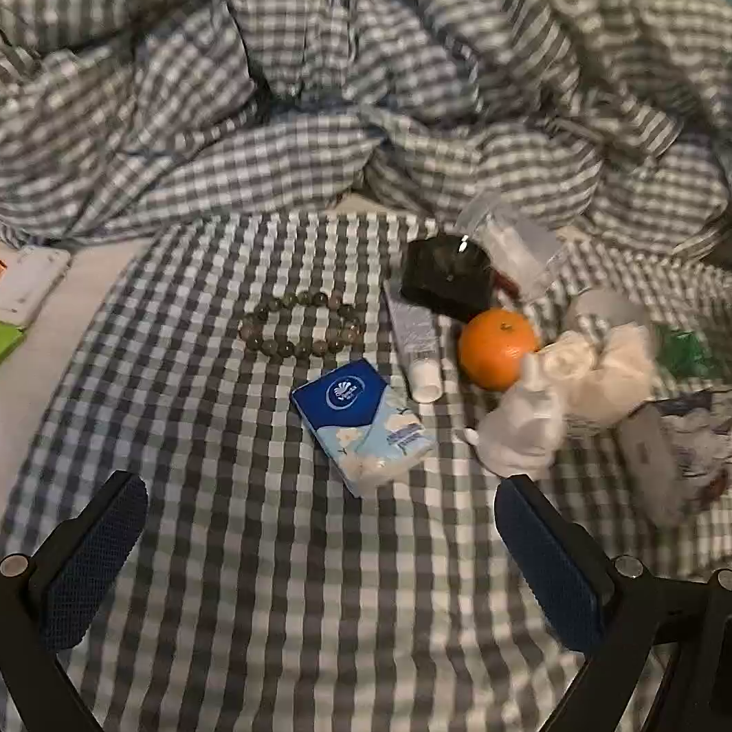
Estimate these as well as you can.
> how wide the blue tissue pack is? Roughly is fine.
5 cm
